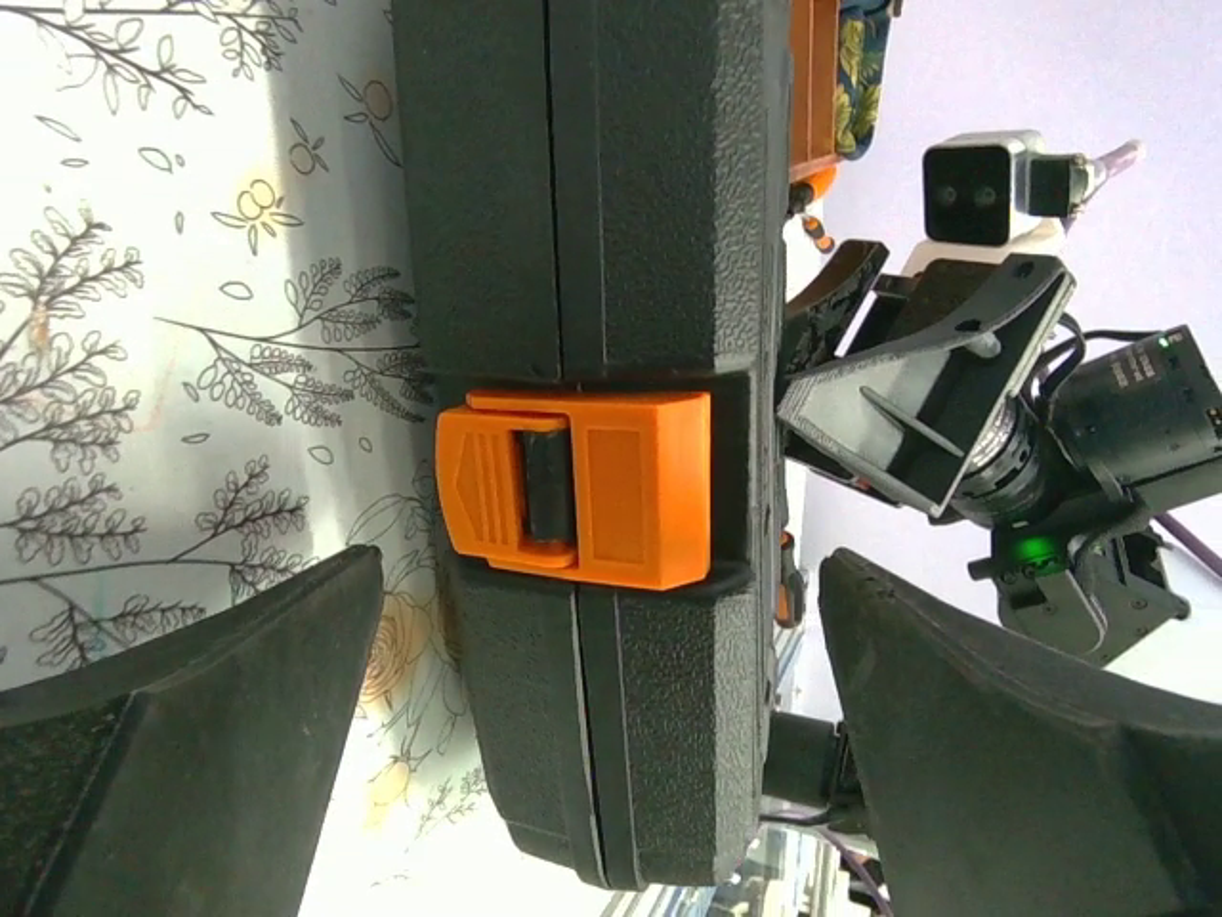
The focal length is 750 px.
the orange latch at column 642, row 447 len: 5.5 cm
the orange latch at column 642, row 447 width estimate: 3.7 cm
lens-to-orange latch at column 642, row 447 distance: 13.3 cm
